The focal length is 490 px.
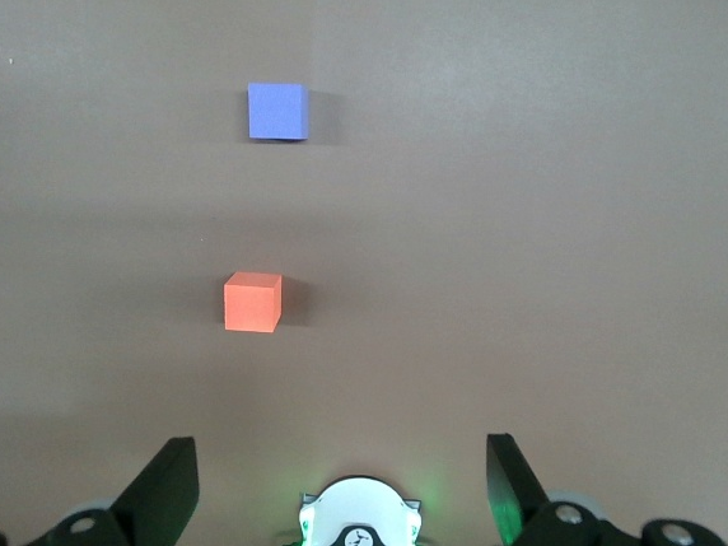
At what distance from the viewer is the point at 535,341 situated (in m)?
0.688

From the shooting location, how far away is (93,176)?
64.6 centimetres

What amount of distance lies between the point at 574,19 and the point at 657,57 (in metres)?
0.113

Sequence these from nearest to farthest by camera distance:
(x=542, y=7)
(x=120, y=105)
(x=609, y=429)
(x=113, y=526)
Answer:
(x=113, y=526) < (x=542, y=7) < (x=120, y=105) < (x=609, y=429)

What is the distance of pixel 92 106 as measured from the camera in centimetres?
62.0

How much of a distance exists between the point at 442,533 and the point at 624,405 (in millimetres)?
349

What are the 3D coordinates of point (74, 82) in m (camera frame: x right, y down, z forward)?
(-0.361, -0.238, 0.613)

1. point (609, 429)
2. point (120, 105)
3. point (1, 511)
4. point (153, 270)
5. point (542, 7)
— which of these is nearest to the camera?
point (542, 7)

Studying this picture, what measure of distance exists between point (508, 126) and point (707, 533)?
22.66 inches

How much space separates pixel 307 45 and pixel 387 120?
0.131 m

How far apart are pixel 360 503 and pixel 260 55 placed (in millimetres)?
626

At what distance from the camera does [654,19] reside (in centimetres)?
56.6

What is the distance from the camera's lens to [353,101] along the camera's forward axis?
1.989 ft

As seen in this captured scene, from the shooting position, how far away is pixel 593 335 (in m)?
0.683

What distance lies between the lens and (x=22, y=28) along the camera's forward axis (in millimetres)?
597

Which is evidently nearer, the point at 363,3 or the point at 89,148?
the point at 363,3

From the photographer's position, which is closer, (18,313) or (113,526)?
(113,526)

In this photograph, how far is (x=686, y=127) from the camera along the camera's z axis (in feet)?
1.965

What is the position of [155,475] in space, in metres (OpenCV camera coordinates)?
(-0.053, 0.052, 0.128)

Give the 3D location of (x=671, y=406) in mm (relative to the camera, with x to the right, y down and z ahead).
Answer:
(451, 196, 710)

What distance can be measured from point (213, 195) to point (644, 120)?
0.557m

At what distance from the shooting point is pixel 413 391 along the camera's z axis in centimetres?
71.8
